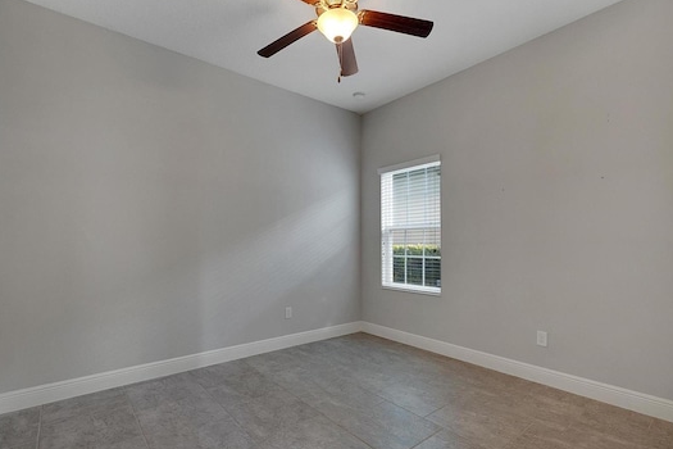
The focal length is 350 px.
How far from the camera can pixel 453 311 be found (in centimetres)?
353

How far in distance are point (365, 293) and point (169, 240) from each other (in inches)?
96.8

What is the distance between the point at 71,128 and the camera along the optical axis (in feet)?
9.10

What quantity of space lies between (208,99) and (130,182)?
109 cm

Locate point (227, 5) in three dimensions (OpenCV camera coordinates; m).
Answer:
(-0.78, -1.57, 2.62)

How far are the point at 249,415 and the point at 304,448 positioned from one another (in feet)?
1.90

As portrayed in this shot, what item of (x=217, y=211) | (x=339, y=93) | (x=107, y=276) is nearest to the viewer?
(x=107, y=276)

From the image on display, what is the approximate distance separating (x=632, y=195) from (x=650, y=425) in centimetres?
150

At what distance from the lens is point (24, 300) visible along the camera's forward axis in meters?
2.53

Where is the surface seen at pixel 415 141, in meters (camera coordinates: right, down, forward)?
(0.90, -0.93, 4.00)

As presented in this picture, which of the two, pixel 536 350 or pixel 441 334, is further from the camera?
pixel 441 334

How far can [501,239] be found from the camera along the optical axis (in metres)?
3.18

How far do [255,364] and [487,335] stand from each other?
7.25 ft

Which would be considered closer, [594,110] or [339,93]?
[594,110]

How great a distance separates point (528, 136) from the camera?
9.89 ft

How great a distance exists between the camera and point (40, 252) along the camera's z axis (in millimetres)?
2602

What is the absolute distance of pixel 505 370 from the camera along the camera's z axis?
3.05 m

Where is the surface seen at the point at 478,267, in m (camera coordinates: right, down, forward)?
(1.37, 0.42, 3.34)

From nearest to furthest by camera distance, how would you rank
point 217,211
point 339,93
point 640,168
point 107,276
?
point 640,168, point 107,276, point 217,211, point 339,93

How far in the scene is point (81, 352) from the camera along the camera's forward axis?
2.71 metres

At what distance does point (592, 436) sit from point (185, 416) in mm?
2583

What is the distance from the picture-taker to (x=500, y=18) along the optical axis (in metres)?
2.73

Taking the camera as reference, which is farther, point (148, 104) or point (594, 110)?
point (148, 104)
